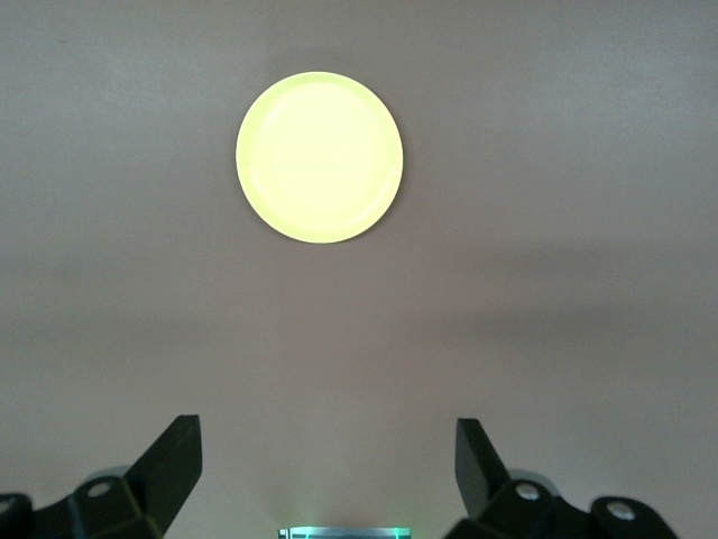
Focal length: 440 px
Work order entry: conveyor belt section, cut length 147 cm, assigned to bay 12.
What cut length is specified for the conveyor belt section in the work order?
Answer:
The specified cut length is 147 cm.
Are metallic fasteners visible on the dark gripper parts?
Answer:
Yes, metallic fasteners are visible on the dark gripper parts.
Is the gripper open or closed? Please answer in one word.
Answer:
Open
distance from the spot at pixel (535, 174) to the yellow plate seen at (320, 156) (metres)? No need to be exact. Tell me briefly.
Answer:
Estimated: 0.25m.
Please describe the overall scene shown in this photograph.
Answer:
A bright yellow-green round object, resembling a plate, rests on a plain greyish surface. Two dark gripper fingers extend into view from the lower left and lower right corners. A small strip with a teal glow is visible at the bottom edge between them.
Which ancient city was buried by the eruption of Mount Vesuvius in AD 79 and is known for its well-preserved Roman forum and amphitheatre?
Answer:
The ancient city was Pompeii.
